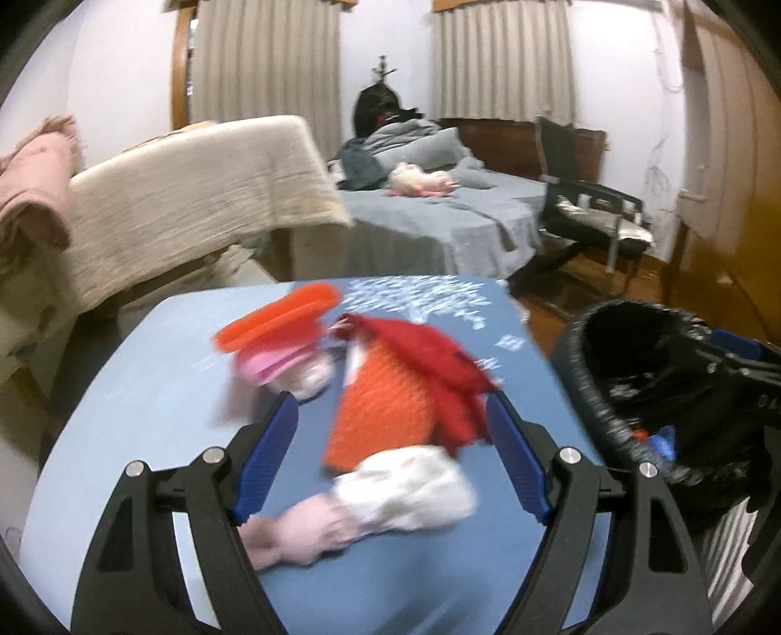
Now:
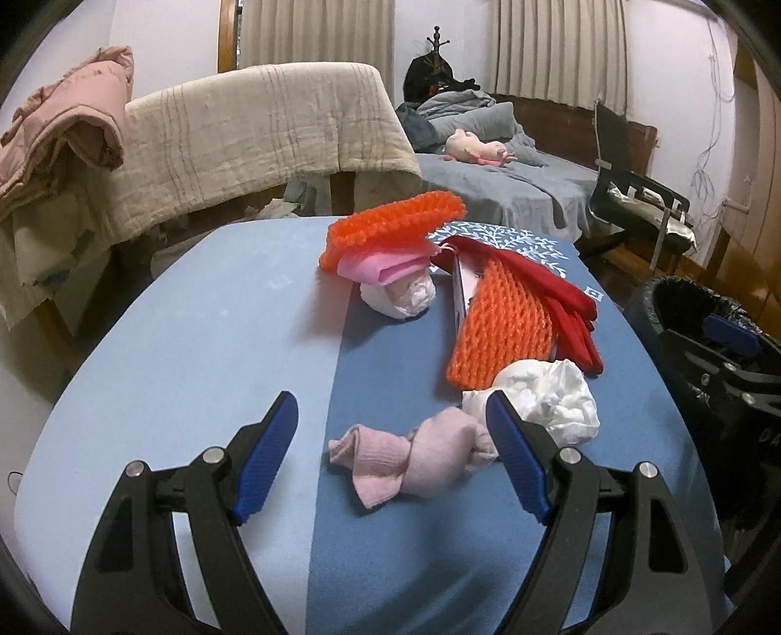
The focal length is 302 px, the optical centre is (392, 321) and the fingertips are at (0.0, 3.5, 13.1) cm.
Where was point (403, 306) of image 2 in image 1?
[299, 390]
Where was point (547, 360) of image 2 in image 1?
[421, 443]
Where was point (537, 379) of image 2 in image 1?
[389, 473]
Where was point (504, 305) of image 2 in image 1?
[380, 391]
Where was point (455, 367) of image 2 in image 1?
[330, 454]
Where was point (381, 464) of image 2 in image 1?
[255, 541]
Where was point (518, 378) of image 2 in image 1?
[373, 472]
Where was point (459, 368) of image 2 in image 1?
[334, 455]
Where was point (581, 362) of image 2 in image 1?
[455, 443]
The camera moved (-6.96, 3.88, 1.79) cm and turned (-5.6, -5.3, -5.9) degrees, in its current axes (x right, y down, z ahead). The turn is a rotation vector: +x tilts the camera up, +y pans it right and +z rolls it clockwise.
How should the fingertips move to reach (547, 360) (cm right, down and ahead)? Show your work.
Same point in image 1: (421, 443)
Lens distortion: too large to triangulate
Depth by eye ≈ 18.2 cm
Right of the camera ≈ 10.4 cm
Down from the camera ≈ 2.6 cm
Offset = (right, down, depth) − fingertips = (10.4, 2.6, 18.2) − (0.0, 3.5, 13.1) = (10.4, -0.9, 5.1) cm
Between the fingers? no
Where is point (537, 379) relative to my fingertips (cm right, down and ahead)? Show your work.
Same point in image 1: (389, 473)
Lens distortion: too large to triangulate
Depth by eye ≈ 14.3 cm
Right of the camera ≈ 7.6 cm
Down from the camera ≈ 3.0 cm
Offset = (right, down, depth) − fingertips = (7.6, 3.0, 14.3) − (0.0, 3.5, 13.1) = (7.6, -0.5, 1.2) cm
Between the fingers? no
